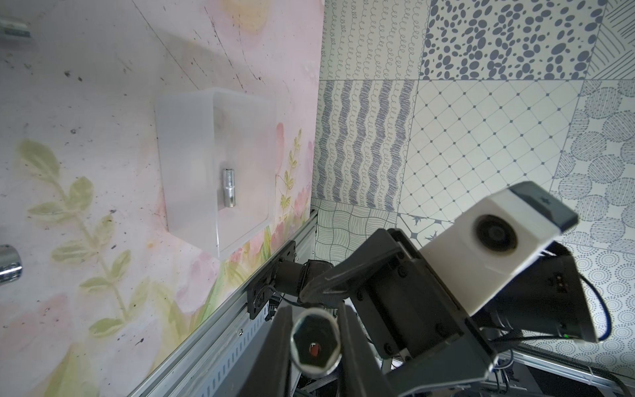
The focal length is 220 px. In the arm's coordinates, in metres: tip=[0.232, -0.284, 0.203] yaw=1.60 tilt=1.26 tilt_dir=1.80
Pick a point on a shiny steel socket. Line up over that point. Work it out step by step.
Shiny steel socket: pixel (228, 172)
Spot straight below the gripper: (53, 247)
Gap right in the image ≈ 0.166 m
Gap up in the image ≈ 0.019 m
Image right, in the arm's axes = (cos(yaw), sin(yaw)) = (cos(1.60), sin(1.60)) = (-0.029, 1.000)
Image up, in the arm's axes = (-sin(yaw), cos(yaw)) = (-1.000, -0.029)
Move = gap right × image right + gap up × image up = 0.166 × (-0.029, 1.000) + 0.019 × (-1.000, -0.029) = (-0.024, 0.165) m
Goal = tip + move = (0.232, -0.284) + (-0.024, 0.165) = (0.208, -0.119) m
Distance to move = √((-0.024)² + 0.165²) = 0.167 m
Lined up before the move (within 0.02 m)? 0.167 ≥ 0.02, so no
